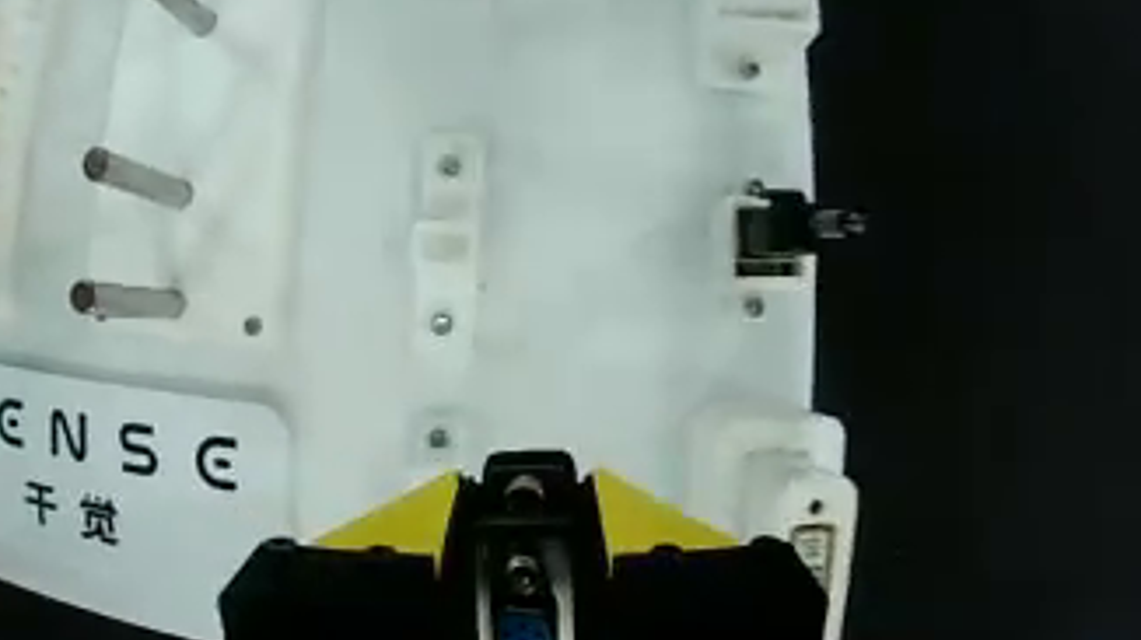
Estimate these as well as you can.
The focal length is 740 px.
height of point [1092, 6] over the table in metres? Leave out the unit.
0.000
